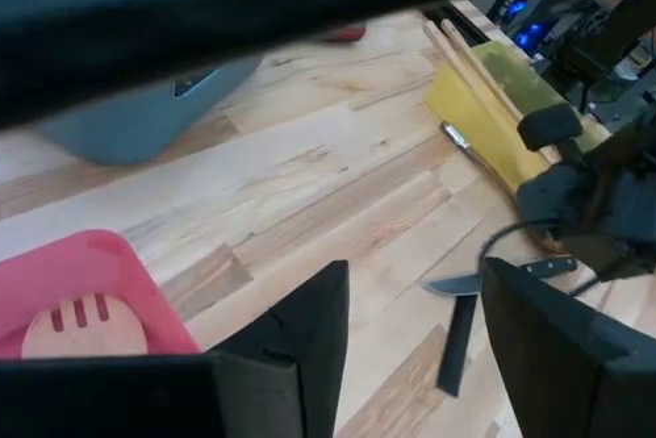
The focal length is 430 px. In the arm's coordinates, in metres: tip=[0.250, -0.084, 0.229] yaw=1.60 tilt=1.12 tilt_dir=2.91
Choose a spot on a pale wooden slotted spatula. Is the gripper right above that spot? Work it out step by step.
Pale wooden slotted spatula: pixel (78, 326)
Spot straight below the gripper: below the image
Offset right in the image ≈ -0.108 m
Offset up in the image ≈ 0.060 m
Image right, in the arm's axes = (cos(yaw), sin(yaw)) = (cos(1.60), sin(1.60)) = (-0.029, 1.000)
Image up, in the arm's axes = (-sin(yaw), cos(yaw)) = (-1.000, -0.029)
Move = offset right * image right + offset up * image up = -0.108 * (-0.029, 1.000) + 0.060 * (-1.000, -0.029) = (-0.057, -0.110) m
Goal = tip + move = (0.250, -0.084) + (-0.057, -0.110) = (0.193, -0.194) m
Length of the move = sqrt((-0.057)^2 + (-0.110)^2) = 0.124 m
Lined up (within 0.02 m)? 0.124 >= 0.02, so no
